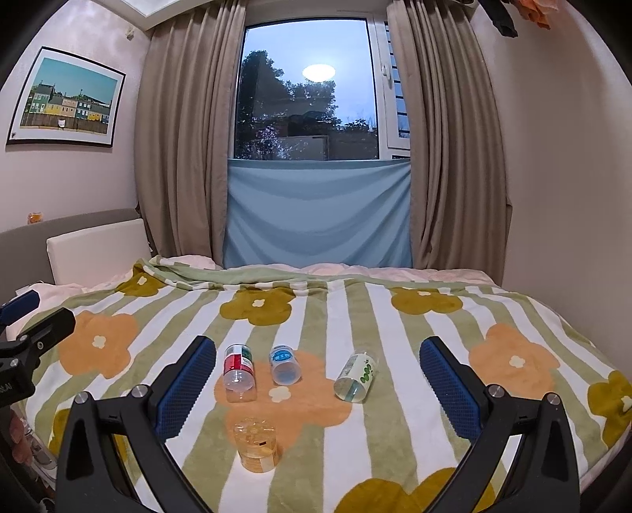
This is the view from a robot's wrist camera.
what is distance of the spot at pixel column 354, row 447 to the camera
Tell me briefly.
=> Around 30.0 cm.
what is distance of the green-label cup located at column 355, row 376 to the camera
Tell me briefly.
=> Around 39.9 cm.
what is distance of the blue-label cup located at column 283, row 364 to the camera
Tell me briefly.
=> Around 45.1 cm.
what is distance of the flowered blanket located at column 395, row 414 to the camera
Tell me briefly.
=> Around 36.3 cm.
what is distance of the orange-label cup located at column 256, row 446 to the camera
Tell me briefly.
=> Around 24.6 cm.
what is distance of the red-label cup located at column 237, row 371 to the camera
Tell me briefly.
=> Around 41.7 cm.
From where this photo was taken, how far away is the spot at pixel column 384, row 232? Tell me briefly.
=> Close to 134.0 cm.
Find the real distance, not the image one, between the blue-label cup located at column 283, row 364 and the spot at pixel column 354, row 447. Answer in a sentence.
=> I'd say 21.4 cm.
